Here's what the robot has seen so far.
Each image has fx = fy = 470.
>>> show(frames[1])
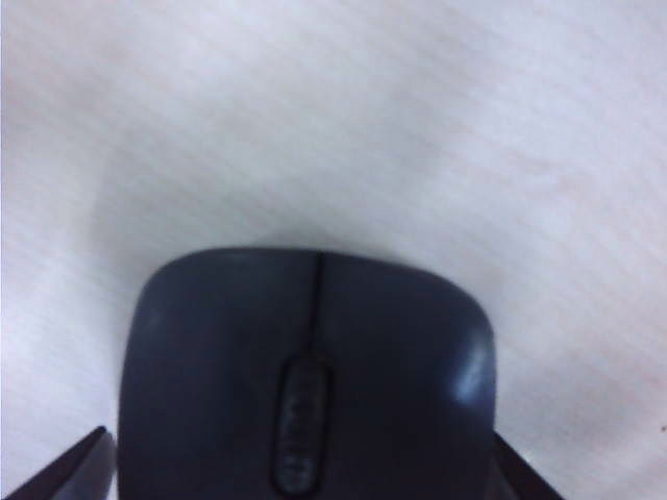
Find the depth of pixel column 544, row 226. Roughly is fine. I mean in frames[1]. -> 83 millimetres
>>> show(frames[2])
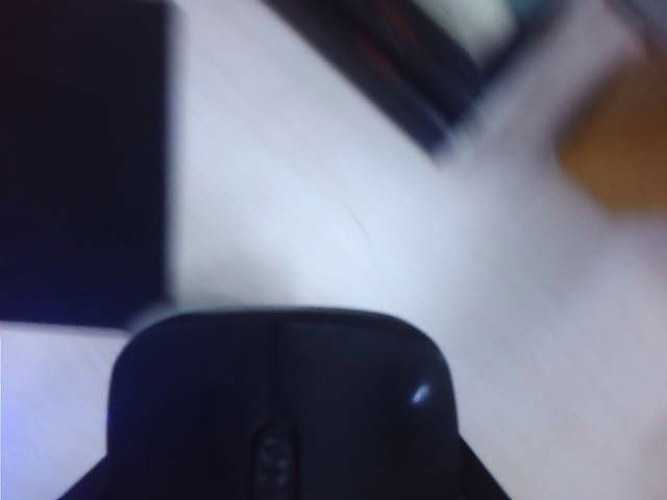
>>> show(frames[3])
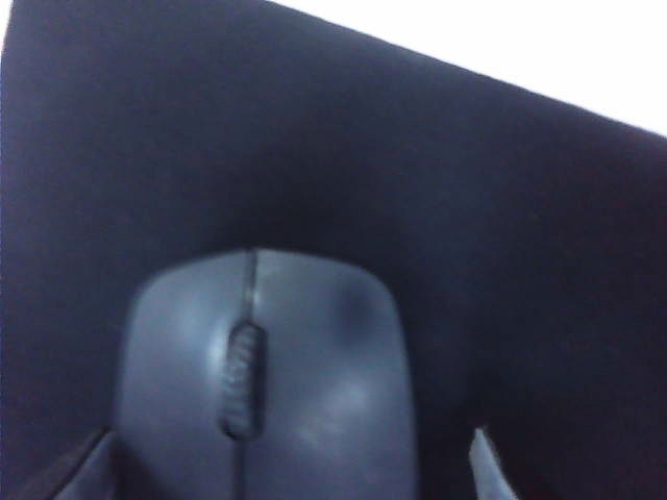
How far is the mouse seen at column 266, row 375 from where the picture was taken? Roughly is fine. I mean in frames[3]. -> 90 millimetres
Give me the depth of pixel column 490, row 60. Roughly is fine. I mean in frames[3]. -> 103 millimetres
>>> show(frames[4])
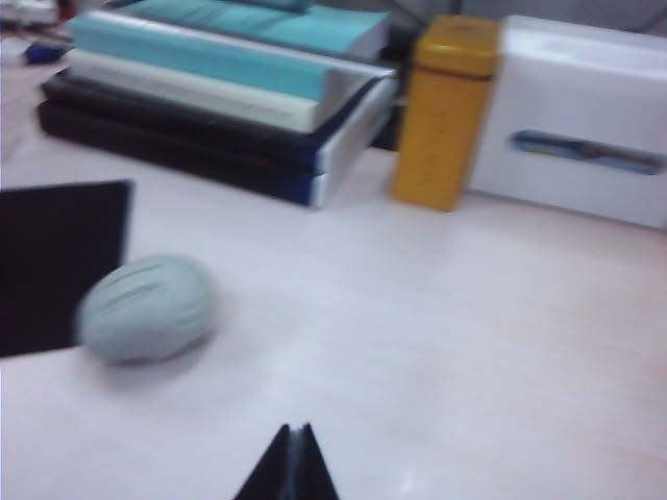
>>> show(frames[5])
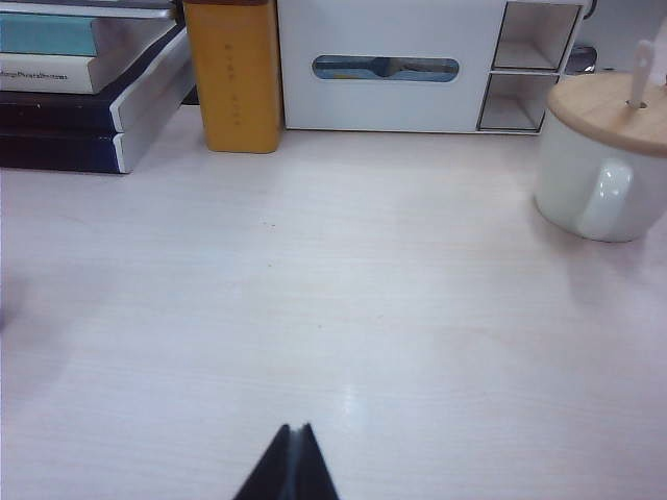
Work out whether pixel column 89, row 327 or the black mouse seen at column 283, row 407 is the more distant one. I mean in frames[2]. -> pixel column 89, row 327
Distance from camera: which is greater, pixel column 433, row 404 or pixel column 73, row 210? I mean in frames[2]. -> pixel column 73, row 210
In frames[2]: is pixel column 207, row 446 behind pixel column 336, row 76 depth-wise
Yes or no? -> no
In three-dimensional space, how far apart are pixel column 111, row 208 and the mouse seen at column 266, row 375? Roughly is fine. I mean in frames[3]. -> 63 millimetres
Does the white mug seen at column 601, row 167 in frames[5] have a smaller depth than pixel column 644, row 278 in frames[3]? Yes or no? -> no
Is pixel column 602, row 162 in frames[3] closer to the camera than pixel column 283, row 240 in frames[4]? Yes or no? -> yes
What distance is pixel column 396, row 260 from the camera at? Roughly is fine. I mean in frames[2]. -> 279 millimetres
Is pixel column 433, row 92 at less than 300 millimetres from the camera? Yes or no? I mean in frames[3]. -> yes
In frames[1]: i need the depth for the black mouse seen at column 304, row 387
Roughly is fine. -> 85 millimetres
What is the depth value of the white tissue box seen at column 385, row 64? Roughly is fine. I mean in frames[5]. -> 390 millimetres
